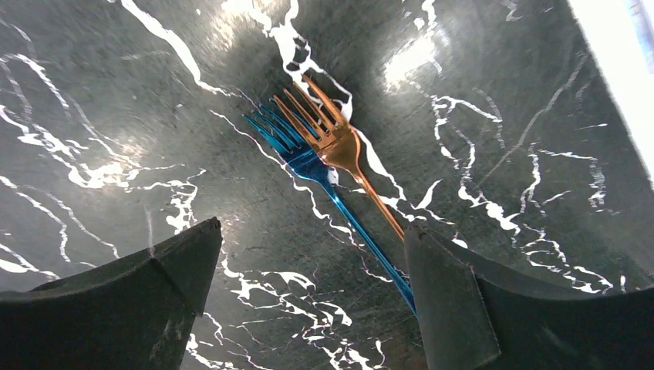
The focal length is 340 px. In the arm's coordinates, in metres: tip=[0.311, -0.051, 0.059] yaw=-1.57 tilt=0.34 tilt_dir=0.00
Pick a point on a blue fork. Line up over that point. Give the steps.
Blue fork: at (284, 139)
Spot straight below the gripper: (312, 175)
Gap right in the picture ≈ -0.014 m
Gap up in the picture ≈ 0.024 m
Picture right, in the arm's axes = (cos(yaw), sin(yaw)) = (cos(-1.57), sin(-1.57)) = (0.001, -1.000)
Picture up, in the arm's axes = (-sin(yaw), cos(yaw)) = (1.000, 0.001)
Move = gap right · picture right + gap up · picture up = -0.014 · (0.001, -1.000) + 0.024 · (1.000, 0.001) = (0.024, 0.014) m
New position = tip + move = (0.311, -0.051) + (0.024, 0.014) = (0.335, -0.037) m
Length of the move = √(0.024² + 0.014²) = 0.028 m
Lined up already (within 0.02 m)? 0.028 ≥ 0.02, so no
